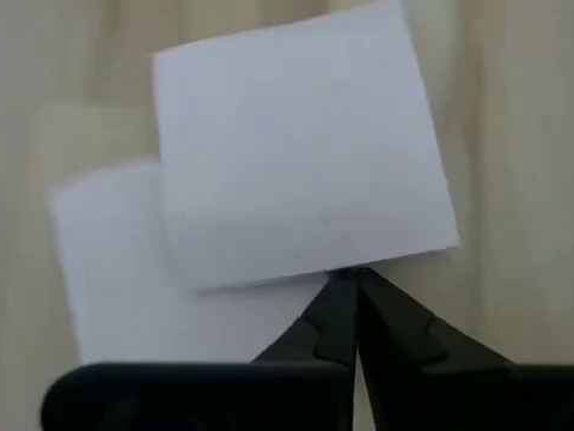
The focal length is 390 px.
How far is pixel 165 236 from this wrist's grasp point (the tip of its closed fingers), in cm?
5.4

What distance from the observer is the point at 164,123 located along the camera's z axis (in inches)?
4.38

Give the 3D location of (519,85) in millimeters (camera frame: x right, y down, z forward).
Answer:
(63, -35, 100)

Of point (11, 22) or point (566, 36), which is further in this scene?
point (11, 22)

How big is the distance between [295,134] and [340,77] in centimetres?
2.0

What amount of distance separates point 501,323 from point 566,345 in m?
0.017

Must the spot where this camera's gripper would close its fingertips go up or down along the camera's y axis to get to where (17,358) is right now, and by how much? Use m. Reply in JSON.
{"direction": "down", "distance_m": 0.022}

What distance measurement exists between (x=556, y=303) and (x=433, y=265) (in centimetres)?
3.3

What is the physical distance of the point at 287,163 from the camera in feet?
0.342

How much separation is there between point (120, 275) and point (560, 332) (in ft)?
0.391

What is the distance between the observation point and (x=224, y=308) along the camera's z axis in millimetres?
108

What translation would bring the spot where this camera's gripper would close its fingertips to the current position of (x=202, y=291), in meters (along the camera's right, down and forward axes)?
(-0.042, 0.002, 0.001)

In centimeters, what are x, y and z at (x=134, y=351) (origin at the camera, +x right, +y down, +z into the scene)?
(-4.2, 3.8, 11.0)

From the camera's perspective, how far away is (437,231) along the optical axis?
0.315 feet

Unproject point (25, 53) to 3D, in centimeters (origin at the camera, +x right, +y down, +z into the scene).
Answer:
(-8.0, -5.0, 12.3)

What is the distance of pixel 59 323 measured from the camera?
0.373ft

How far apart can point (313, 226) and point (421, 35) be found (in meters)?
0.062

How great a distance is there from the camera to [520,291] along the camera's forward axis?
0.314ft

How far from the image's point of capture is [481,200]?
9.9 cm

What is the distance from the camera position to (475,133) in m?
0.101

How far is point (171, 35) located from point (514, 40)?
98 mm

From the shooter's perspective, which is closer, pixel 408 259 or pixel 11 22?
pixel 408 259

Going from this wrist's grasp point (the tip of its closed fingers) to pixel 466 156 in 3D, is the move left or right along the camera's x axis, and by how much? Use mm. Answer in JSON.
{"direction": "right", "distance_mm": 30}

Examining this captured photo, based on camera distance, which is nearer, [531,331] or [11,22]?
[531,331]

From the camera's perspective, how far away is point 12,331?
116mm
